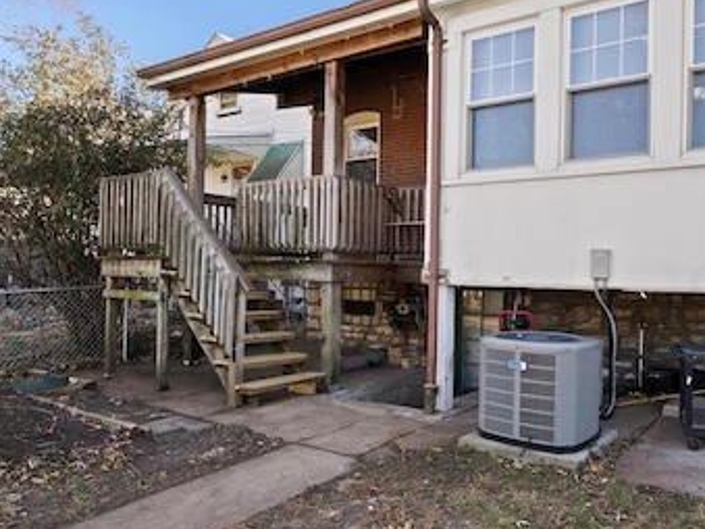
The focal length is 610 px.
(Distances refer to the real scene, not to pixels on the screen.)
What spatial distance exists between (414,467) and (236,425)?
2191 millimetres

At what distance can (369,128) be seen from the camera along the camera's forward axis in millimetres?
10507

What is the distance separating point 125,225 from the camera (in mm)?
8751

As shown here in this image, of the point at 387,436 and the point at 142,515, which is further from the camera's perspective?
the point at 387,436

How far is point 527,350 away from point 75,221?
24.7 ft

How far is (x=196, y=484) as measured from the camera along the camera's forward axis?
4912 mm

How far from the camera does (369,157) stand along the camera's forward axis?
34.4 ft

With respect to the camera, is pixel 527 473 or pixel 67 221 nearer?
pixel 527 473

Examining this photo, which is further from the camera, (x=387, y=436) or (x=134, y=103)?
(x=134, y=103)

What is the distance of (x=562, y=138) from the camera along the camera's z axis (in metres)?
5.57

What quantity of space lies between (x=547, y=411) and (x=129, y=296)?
6.04m

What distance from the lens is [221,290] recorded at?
735 cm

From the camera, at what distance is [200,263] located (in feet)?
25.2

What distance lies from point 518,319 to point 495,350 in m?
2.60

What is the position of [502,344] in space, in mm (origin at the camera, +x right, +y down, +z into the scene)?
(1255, 659, 4944)

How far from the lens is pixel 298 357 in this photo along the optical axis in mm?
7571

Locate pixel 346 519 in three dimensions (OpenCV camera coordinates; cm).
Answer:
(-1, 161, 400)

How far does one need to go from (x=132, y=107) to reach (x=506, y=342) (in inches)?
310

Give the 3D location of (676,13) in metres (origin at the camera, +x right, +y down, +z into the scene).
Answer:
(2.77, -2.15, 4.79)

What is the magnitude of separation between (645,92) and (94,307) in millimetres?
8399

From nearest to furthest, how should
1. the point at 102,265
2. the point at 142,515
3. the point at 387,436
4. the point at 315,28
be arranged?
the point at 142,515, the point at 387,436, the point at 315,28, the point at 102,265

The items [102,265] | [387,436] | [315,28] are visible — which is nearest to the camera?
[387,436]

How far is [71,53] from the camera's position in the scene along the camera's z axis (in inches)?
423
